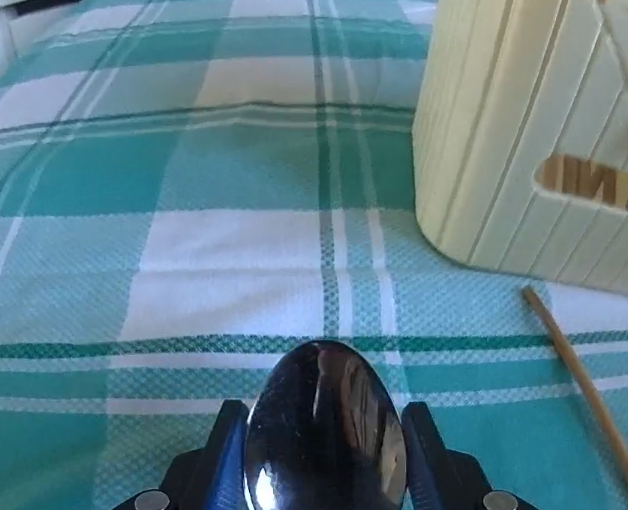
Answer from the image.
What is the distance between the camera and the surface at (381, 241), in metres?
It's 0.203 m away.
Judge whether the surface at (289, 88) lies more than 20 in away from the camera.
No.
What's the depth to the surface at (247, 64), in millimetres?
Looks like 318 mm.
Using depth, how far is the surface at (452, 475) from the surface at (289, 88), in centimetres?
Best guess: 26.6 cm.
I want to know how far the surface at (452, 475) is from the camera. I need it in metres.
The depth is 0.080 m.
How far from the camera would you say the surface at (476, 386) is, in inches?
That's 6.2 in.
